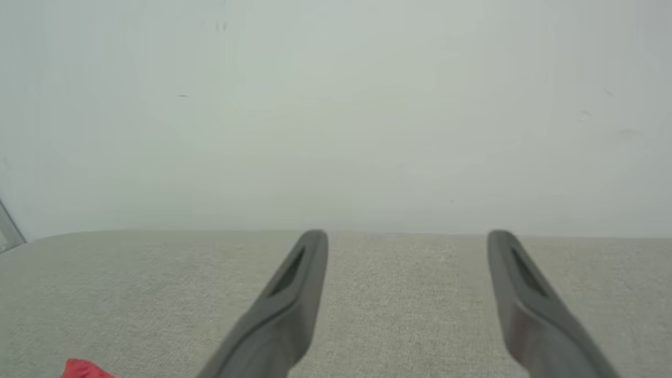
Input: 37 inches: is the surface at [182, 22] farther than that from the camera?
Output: no
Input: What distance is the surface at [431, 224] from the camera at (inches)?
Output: approximately 24.8 inches
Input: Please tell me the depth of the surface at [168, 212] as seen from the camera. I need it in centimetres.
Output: approximately 83.7 centimetres
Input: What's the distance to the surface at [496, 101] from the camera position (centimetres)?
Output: approximately 52.0 centimetres
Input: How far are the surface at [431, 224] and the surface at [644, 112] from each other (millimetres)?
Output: approximately 329 millimetres
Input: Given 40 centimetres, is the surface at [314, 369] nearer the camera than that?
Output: yes
